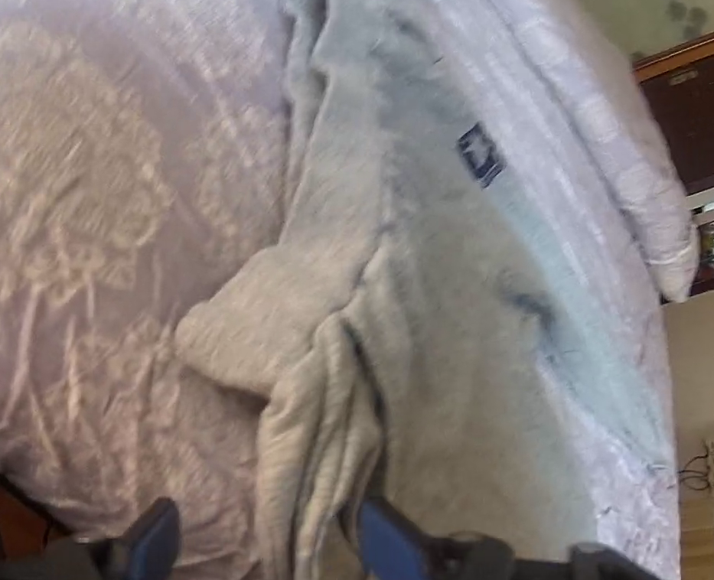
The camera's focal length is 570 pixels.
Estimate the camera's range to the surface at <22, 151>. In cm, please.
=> 15.1 centimeters
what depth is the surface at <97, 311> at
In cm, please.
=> 15.7 centimeters
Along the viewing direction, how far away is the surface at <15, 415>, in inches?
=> 5.4 inches
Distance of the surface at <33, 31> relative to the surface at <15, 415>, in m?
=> 0.138 meters
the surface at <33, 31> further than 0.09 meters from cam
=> yes
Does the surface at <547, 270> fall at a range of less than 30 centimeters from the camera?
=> no
